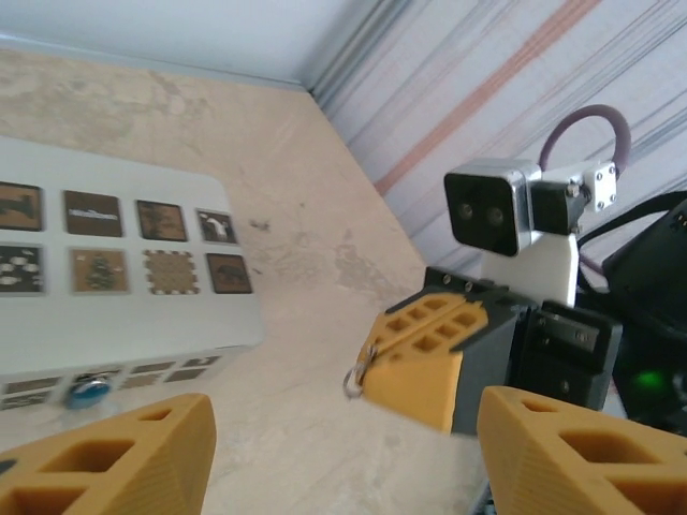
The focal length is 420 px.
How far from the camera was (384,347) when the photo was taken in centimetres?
17.7

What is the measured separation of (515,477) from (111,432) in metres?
0.07

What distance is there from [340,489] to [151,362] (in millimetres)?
241

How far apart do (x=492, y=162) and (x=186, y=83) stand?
1.784 feet

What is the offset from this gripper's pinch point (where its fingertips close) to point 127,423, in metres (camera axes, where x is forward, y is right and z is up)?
(-0.018, -0.040, 0.003)

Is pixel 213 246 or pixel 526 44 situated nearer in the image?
pixel 213 246

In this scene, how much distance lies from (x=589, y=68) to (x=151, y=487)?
76.0cm

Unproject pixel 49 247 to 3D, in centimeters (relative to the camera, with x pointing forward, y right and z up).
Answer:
(27.8, -19.4, 0.5)

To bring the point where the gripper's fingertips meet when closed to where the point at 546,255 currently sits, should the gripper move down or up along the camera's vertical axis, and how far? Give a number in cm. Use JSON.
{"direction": "up", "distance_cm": 3.4}

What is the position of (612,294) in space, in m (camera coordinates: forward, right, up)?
(0.232, 0.153, -0.022)

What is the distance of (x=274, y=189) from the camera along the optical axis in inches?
23.86

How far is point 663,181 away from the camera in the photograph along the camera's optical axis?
1.972 ft

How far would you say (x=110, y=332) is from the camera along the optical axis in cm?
27.3

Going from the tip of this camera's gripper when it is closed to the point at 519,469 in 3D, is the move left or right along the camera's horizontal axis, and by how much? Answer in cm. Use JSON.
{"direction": "right", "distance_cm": 3.2}

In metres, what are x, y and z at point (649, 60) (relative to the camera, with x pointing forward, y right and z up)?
(0.582, 0.437, 0.273)

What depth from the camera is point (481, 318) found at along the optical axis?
0.606 ft

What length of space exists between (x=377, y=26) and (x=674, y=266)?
744 millimetres

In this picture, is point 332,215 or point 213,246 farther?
point 332,215

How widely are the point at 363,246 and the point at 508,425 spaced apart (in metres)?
0.59

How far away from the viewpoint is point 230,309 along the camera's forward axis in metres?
0.34

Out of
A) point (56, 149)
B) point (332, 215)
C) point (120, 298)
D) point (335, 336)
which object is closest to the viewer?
point (120, 298)

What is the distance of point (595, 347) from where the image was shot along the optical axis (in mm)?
179

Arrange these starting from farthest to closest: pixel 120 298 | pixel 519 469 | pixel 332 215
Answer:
pixel 332 215 > pixel 120 298 > pixel 519 469

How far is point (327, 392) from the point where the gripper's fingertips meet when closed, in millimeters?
393

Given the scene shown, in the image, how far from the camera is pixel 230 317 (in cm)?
33.9

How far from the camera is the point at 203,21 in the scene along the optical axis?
66.5 cm

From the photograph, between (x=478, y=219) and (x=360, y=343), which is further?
(x=360, y=343)
